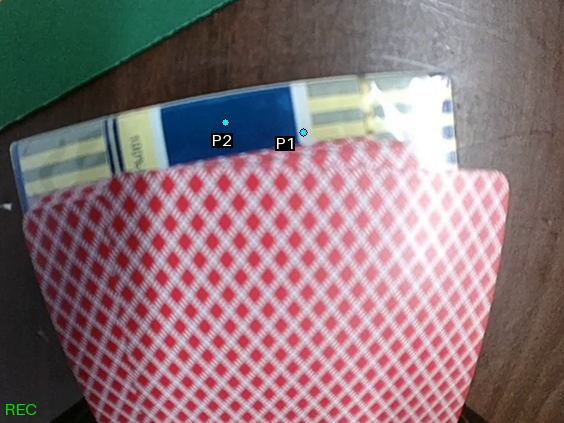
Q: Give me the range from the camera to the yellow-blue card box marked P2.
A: Roughly 64 millimeters.
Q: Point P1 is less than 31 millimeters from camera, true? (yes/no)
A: No.
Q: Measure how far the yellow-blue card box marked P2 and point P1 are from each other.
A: Roughly 14 millimeters.
